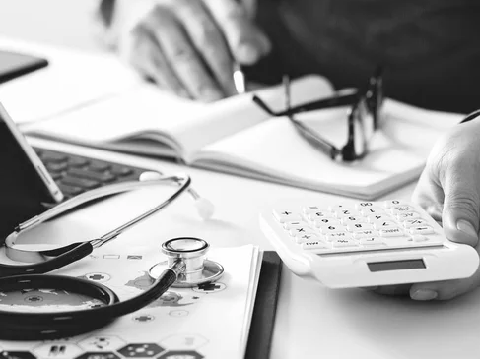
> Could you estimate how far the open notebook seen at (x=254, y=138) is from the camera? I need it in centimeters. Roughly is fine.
98 centimeters
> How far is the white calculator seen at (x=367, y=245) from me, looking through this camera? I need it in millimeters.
728 millimeters
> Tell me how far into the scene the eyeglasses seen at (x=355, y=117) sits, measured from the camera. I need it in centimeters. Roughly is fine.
106 centimeters
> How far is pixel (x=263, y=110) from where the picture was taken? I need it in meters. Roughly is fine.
1.05 meters
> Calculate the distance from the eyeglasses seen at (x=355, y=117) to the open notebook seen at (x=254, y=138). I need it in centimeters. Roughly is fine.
11 centimeters
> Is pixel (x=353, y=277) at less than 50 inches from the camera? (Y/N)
Y
